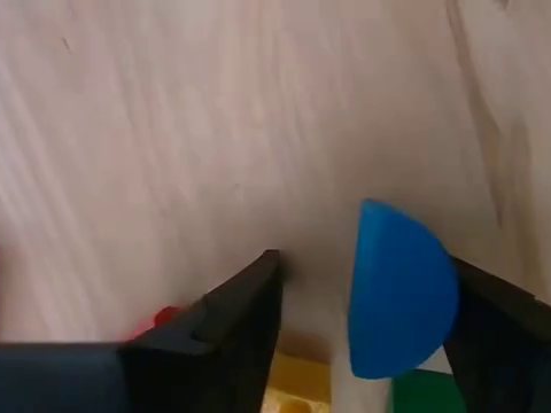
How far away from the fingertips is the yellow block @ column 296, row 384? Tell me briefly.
3.4 cm away.
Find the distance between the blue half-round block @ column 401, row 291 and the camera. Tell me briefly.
Roughly 8.0 cm.
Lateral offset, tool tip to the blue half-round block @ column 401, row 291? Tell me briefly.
My estimate is 0.7 cm to the right.
